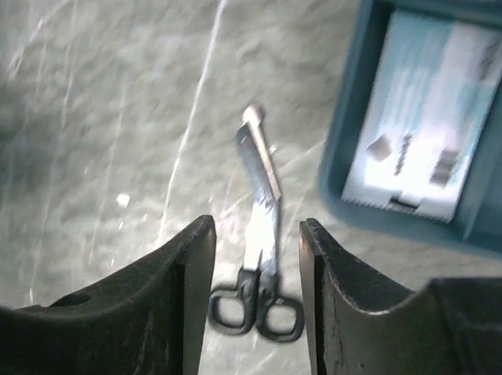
Work out how long the white-and-teal packet @ (431, 106) is.
Estimated 3.9 in.
What's the white-and-teal packet @ (431, 106)'s width?
About 2.3 in across.
How far is the white-and-teal packet @ (431, 106) from me, looking through this camera?
About 8.0 in.
In the actual world, the white-and-teal packet @ (431, 106) is how far from the scissors @ (257, 168)?
3.8 in or so.
